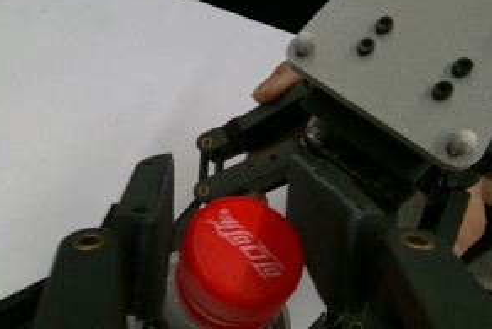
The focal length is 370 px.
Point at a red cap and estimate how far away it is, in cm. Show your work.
Pixel: (236, 260)
Edge pixels: (195, 318), (275, 211)
Apparent span = √((275 − 195)² + (318 − 211)²) = 134 px
Physical span ≈ 3.2 cm
Distance from the camera = focal length × physical span ÷ apparent span = 370 × 3.2 ÷ 134 = 8.8 cm
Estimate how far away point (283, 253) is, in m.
0.085
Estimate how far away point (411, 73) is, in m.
0.097
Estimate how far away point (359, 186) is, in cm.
14.5
